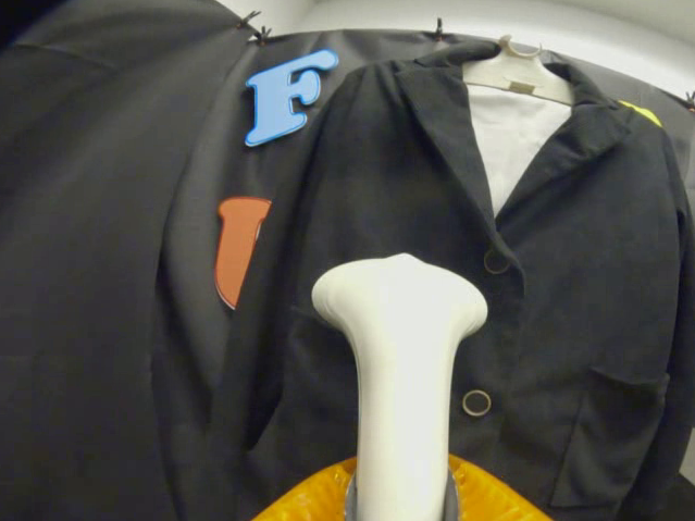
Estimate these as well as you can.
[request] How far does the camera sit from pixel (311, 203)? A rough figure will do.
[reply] The distance between the camera and pixel (311, 203) comes out to 327 millimeters.
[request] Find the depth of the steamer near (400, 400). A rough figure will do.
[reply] The steamer near (400, 400) appears at a camera distance of 113 millimeters.
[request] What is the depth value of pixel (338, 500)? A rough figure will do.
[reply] Relative to the camera, pixel (338, 500) sits at a depth of 87 millimeters.
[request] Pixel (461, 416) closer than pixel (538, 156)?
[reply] Yes
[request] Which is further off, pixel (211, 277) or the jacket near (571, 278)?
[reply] Given pixel (211, 277) and the jacket near (571, 278), the farther one from the lens is pixel (211, 277).
